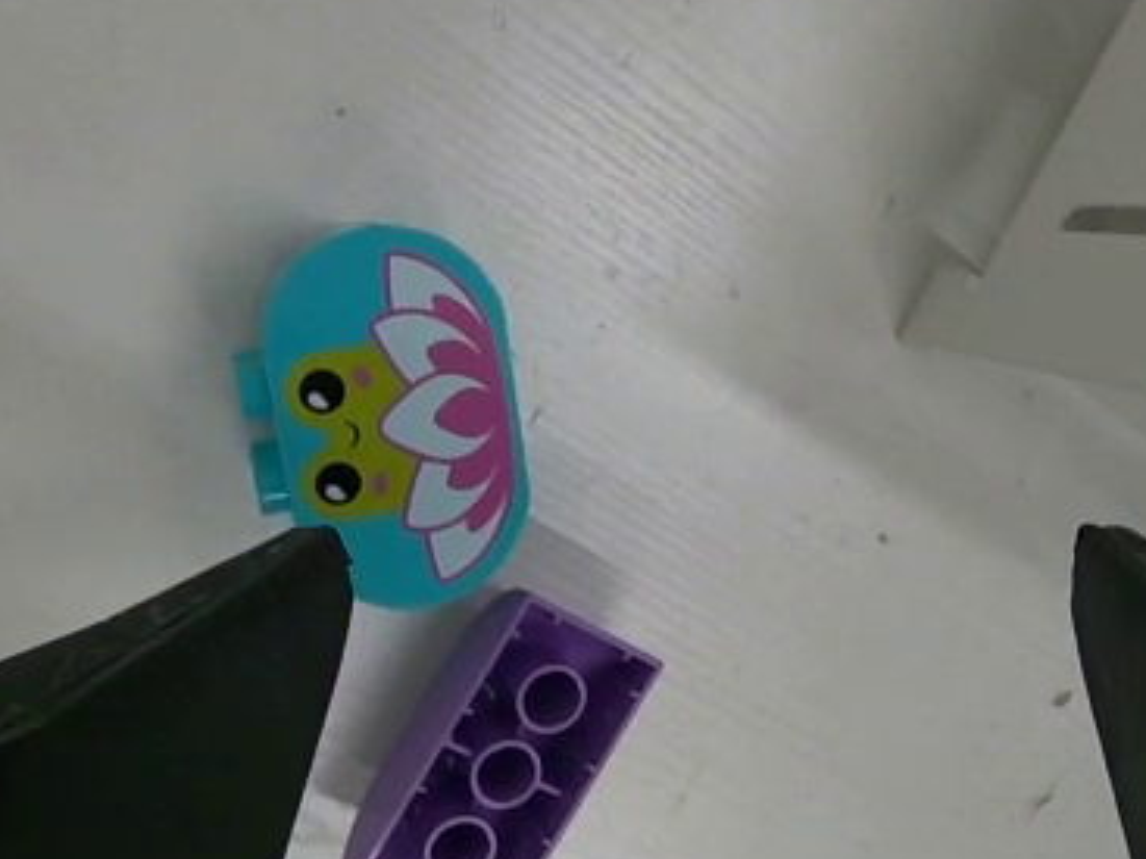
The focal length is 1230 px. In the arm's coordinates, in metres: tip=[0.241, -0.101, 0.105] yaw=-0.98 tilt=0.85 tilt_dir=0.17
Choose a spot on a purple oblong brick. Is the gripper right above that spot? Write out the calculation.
Purple oblong brick: pixel (501, 769)
Where the gripper would land: (551, 470)
Offset right in the image ≈ -0.007 m
Offset up in the image ≈ -0.060 m
Image right, in the arm's axes = (cos(yaw), sin(yaw)) = (cos(-0.98), sin(-0.98)) = (0.557, -0.830)
Image up, in the arm's axes = (-sin(yaw), cos(yaw)) = (0.830, 0.557)
Move = offset right × image right + offset up × image up = -0.007 × (0.557, -0.830) + (-0.060) × (0.830, 0.557) = (-0.054, -0.028) m
New position = tip + move = (0.241, -0.101) + (-0.054, -0.028) = (0.187, -0.129) m
Length of the move = √((-0.054)² + (-0.028)²) = 0.061 m
Lined up (within 0.02 m)? 0.061 ≥ 0.02, so no
